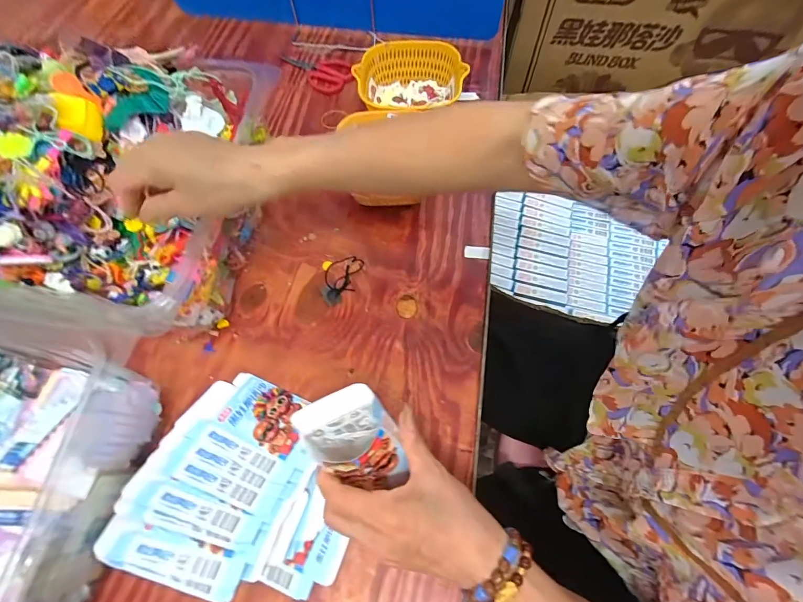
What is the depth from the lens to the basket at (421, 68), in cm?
54.7
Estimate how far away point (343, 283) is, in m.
0.442
